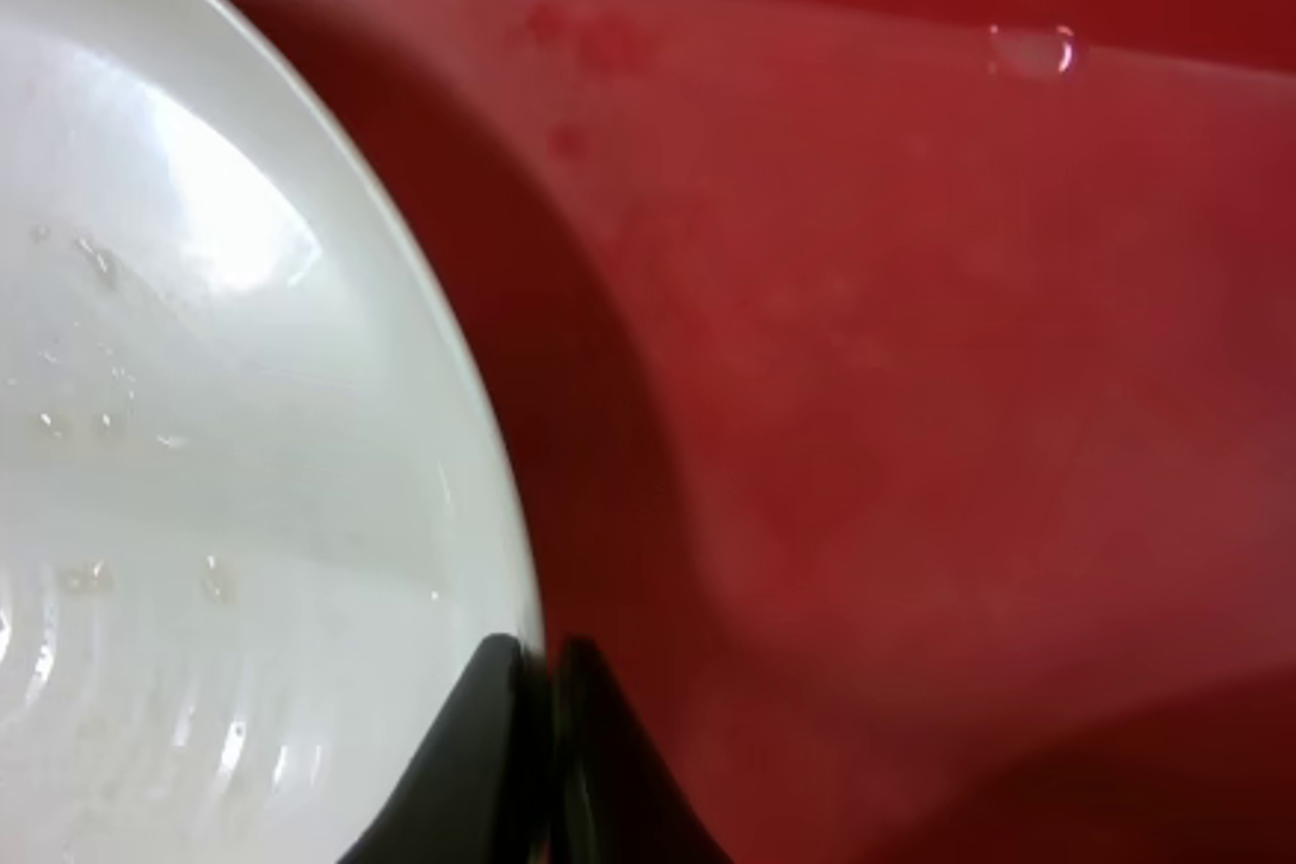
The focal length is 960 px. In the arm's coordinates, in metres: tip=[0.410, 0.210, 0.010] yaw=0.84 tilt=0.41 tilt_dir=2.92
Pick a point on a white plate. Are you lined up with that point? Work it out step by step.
White plate: at (63, 466)
Going straight down, the gripper lands at: (567, 618)
Gap right in the image ≈ -0.062 m
Gap up in the image ≈ 0.015 m
Image right, in the arm's axes = (cos(yaw), sin(yaw)) = (cos(0.84), sin(0.84)) = (0.667, 0.745)
Image up, in the arm's axes = (-sin(yaw), cos(yaw)) = (-0.745, 0.667)
Move = gap right · image right + gap up · image up = -0.062 · (0.667, 0.745) + 0.015 · (-0.745, 0.667) = (-0.053, -0.036) m
New position = tip + move = (0.410, 0.210) + (-0.053, -0.036) = (0.357, 0.174) m
Length of the move = √((-0.053)² + (-0.036)²) = 0.064 m
Lined up (within 0.02 m)? 0.064 ≥ 0.02, so no
